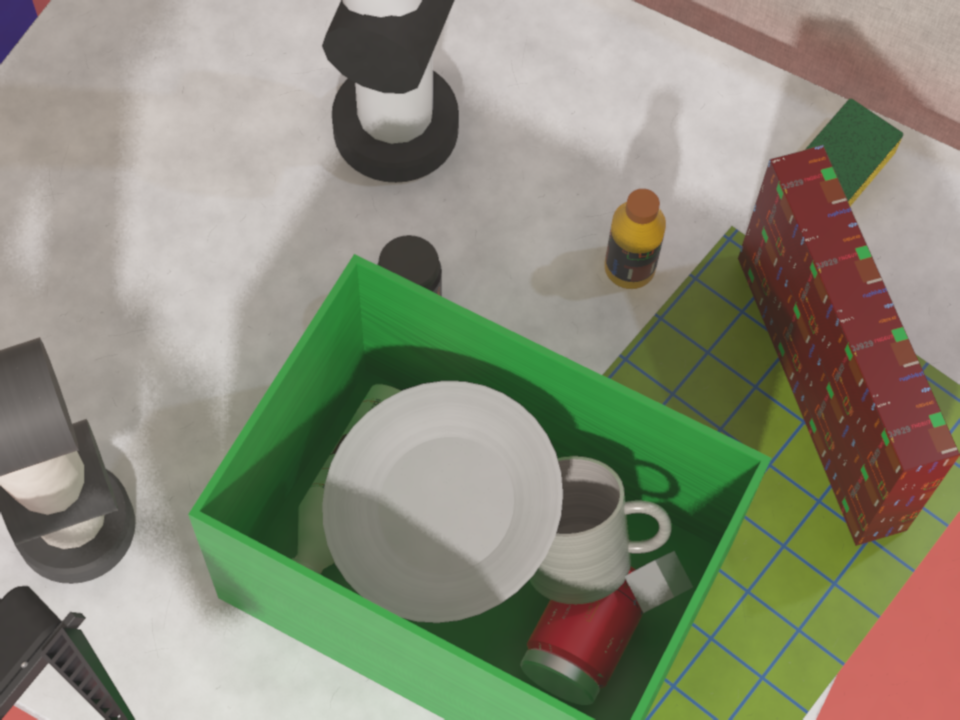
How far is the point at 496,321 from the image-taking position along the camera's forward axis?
1.76 m

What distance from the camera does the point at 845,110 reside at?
182.1cm

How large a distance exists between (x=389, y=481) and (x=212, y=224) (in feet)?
1.27

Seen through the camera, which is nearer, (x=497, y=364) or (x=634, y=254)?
(x=497, y=364)

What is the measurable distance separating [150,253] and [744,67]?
0.62 meters

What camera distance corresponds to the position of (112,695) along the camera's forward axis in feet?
4.22

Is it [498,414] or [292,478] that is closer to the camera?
[498,414]

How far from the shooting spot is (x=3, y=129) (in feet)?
6.01

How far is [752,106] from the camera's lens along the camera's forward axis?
1.86 meters

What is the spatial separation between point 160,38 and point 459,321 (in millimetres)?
553

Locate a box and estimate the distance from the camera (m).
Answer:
(844, 348), 1.559 m

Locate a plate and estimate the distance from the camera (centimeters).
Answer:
[442, 501], 153.0 centimeters

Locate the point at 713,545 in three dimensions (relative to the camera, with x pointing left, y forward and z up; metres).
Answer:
(-0.210, 1.665, -0.167)

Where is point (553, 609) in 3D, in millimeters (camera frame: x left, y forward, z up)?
(-62, 1574, -212)

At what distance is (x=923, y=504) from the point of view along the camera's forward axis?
1.61m

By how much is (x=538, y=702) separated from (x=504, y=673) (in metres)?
0.03

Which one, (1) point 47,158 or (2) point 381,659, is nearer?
(2) point 381,659

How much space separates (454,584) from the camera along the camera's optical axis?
4.922 feet

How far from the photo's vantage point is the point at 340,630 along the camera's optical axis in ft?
4.96
